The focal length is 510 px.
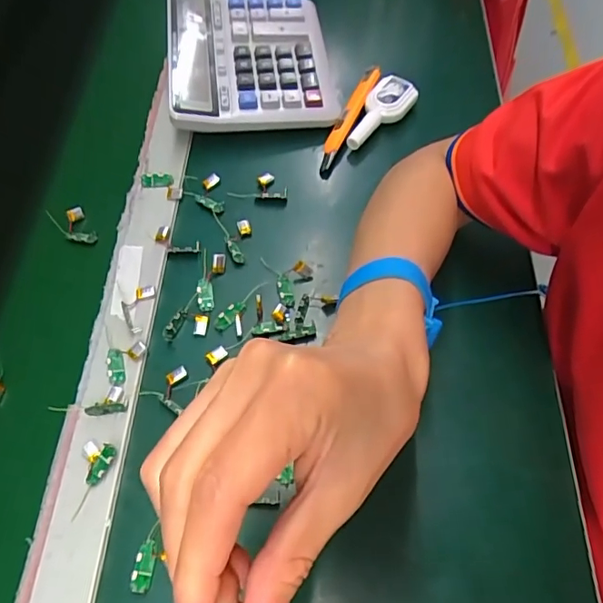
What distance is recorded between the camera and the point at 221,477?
0.152 meters

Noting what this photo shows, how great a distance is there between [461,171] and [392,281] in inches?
4.59

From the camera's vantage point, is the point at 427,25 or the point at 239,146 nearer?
the point at 239,146

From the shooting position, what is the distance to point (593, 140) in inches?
10.44

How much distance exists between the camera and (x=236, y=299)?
1.333 ft

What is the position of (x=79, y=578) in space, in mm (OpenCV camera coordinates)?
(-139, 173, 321)

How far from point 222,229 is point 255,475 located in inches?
11.82

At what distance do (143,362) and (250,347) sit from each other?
0.758 feet

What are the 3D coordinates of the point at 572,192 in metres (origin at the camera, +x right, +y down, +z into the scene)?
(0.150, -0.061, 0.284)

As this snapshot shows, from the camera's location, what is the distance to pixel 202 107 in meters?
0.461

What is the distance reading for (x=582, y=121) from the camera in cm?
27.1

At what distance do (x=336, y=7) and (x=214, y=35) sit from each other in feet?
0.531

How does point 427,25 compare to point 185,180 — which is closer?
point 185,180

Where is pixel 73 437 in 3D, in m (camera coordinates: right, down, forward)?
(-0.160, 0.095, 0.361)

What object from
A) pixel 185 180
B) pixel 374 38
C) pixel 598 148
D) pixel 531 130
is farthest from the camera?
pixel 374 38

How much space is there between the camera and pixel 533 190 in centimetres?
30.0

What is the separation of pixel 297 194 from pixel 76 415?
0.828 feet

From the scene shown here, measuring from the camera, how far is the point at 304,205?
45.9 centimetres

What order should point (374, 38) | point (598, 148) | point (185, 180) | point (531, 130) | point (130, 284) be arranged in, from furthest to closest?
point (374, 38) > point (185, 180) > point (130, 284) > point (531, 130) > point (598, 148)

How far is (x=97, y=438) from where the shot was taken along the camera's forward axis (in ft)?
1.182

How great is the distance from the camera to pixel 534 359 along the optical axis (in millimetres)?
379

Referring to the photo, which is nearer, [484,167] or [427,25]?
[484,167]

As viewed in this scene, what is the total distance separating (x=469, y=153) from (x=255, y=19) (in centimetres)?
30.8
